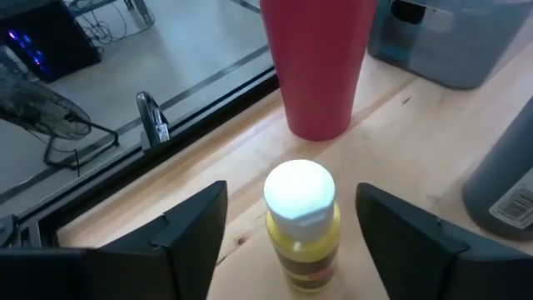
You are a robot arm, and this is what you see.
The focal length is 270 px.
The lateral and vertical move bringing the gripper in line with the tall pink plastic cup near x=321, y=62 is 24 mm right and 51 mm up.
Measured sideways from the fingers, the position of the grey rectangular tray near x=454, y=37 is 144 mm right.
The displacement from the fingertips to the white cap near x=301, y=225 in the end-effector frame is 2 mm right, 1 mm down and 17 mm back.
